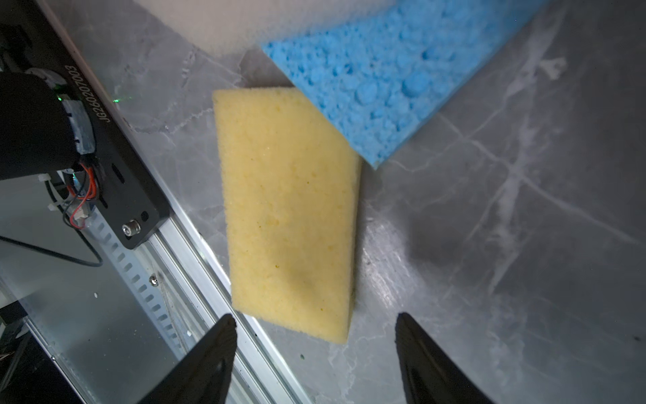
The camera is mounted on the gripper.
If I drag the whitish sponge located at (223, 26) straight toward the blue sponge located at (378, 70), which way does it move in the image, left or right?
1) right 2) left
1) right
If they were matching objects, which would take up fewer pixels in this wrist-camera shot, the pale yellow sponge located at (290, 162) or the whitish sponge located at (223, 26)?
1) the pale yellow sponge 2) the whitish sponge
1) the pale yellow sponge
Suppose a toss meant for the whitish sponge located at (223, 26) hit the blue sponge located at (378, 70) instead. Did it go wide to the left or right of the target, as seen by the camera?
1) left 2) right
2) right
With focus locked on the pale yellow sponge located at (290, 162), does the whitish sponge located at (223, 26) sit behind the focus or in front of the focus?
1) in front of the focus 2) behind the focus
1) in front of the focus
